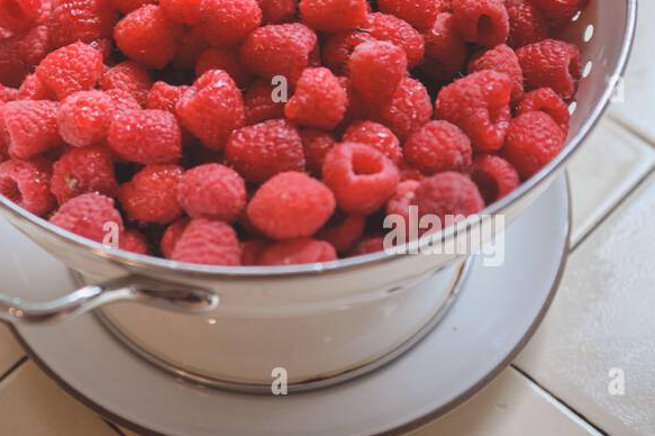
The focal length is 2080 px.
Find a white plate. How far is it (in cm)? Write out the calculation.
Location: (317, 410)
Edge pixels: (45, 371), (531, 332)
Apparent size = √((531 − 45)² + (371 − 332)²) = 488 px
True size ≈ 16.6 cm
Depth = focal length × true size ÷ apparent size = 2080 × 16.6 ÷ 488 = 70.8 cm
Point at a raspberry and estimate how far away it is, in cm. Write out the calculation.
Location: (291, 206)
Edge pixels: (248, 212), (335, 198)
Apparent size = √((335 − 248)² + (212 − 198)²) = 88 px
True size ≈ 2.6 cm
Depth = focal length × true size ÷ apparent size = 2080 × 2.6 ÷ 88 = 61.5 cm
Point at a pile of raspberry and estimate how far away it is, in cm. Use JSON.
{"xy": [256, 56], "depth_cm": 66.4}
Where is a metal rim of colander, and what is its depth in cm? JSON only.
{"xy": [254, 273], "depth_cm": 59.5}
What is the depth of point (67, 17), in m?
0.687
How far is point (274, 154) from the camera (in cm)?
63.8
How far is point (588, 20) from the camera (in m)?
0.679
